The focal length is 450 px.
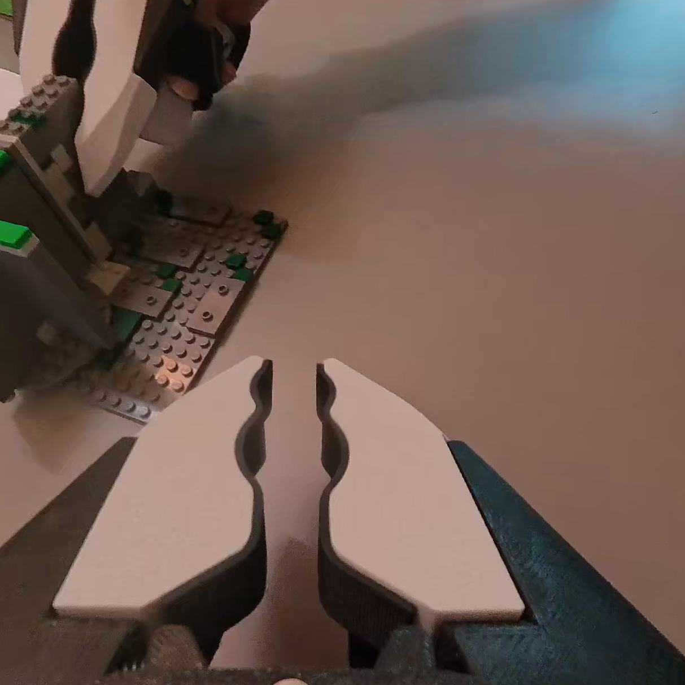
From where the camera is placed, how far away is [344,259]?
0.766 ft

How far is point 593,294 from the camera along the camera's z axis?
212 millimetres

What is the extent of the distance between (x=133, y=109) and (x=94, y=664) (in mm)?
216

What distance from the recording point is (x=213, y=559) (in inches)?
2.51

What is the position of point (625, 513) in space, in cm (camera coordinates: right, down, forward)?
(9.4, 5.9, 15.9)

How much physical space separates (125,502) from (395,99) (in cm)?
30.0

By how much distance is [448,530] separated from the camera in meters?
0.074

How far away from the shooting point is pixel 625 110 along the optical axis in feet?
0.923

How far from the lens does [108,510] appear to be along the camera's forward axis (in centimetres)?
7.0

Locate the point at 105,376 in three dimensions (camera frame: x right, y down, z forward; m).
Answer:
(-0.110, 0.016, 0.198)

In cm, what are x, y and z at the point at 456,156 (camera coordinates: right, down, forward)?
(5.9, -9.8, 27.1)

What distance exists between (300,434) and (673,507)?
13.1 cm

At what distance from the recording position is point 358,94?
0.313 meters

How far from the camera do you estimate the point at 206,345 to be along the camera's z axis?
0.203m

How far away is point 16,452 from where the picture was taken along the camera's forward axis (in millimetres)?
181
